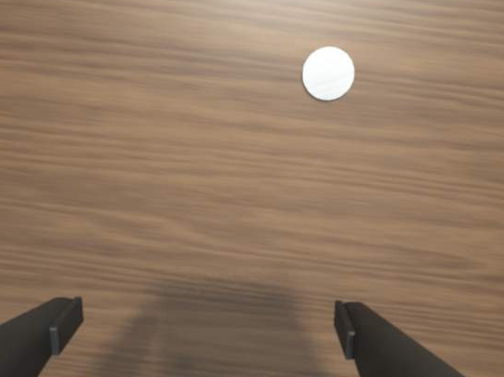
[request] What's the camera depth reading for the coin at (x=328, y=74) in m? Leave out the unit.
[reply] 0.202
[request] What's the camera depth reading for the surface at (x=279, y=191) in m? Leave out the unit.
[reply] 0.219
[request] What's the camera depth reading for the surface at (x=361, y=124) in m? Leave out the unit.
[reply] 0.210
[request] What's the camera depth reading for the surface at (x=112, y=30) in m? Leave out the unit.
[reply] 0.199
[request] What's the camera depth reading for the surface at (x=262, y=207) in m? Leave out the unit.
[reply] 0.221
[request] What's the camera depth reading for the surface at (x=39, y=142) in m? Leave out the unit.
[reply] 0.214
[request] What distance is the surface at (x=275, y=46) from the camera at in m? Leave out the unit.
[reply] 0.201
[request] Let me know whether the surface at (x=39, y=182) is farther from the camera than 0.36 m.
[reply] no
